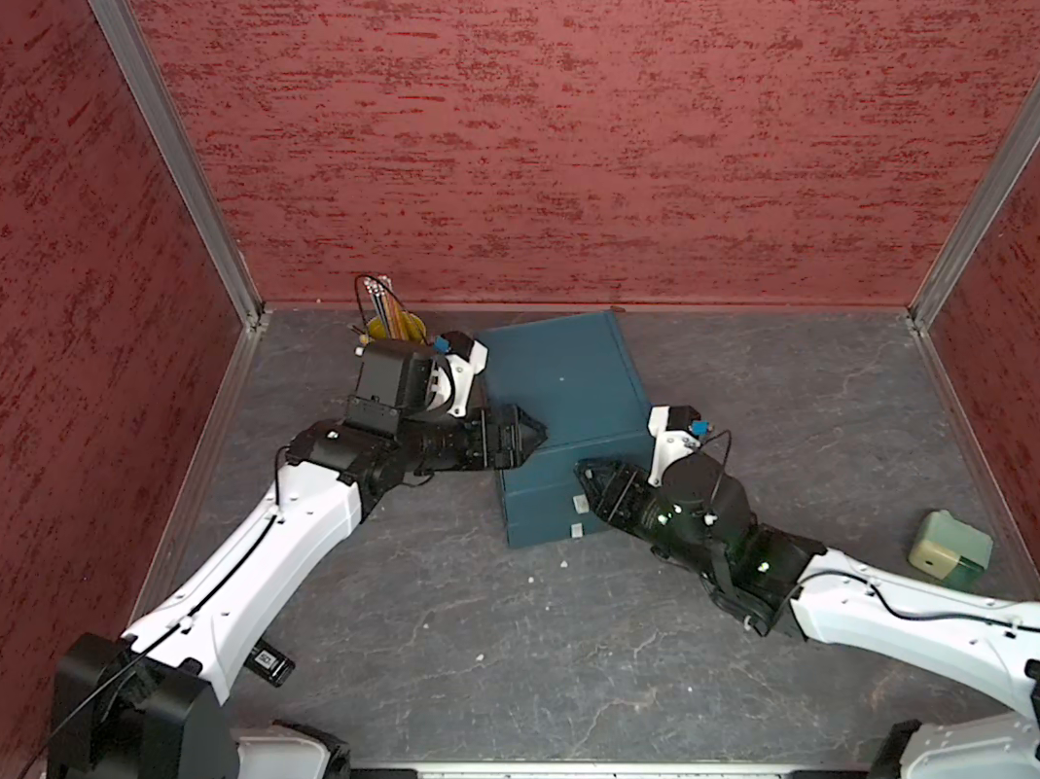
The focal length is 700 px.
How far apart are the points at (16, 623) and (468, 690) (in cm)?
48.1
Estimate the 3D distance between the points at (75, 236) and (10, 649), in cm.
45.3
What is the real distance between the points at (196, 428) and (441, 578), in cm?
49.3
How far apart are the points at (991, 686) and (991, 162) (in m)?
0.84
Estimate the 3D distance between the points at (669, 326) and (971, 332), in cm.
48.3
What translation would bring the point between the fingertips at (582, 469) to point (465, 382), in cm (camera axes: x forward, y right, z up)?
-6.9, -12.5, 10.0
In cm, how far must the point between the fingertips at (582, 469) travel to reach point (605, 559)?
19.4
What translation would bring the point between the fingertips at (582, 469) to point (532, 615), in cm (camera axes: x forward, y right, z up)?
8.4, -6.0, -19.6
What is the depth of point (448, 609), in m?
0.90
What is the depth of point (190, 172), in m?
1.03
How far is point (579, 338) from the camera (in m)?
0.90
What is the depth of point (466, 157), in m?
1.03
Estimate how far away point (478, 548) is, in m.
0.95
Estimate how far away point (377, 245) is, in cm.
117.0
